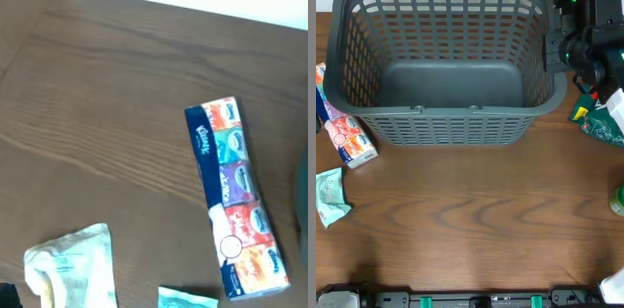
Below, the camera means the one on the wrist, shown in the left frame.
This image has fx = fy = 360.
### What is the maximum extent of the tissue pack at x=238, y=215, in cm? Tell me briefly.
27 cm or so.

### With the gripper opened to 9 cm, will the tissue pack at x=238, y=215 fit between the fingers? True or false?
True.

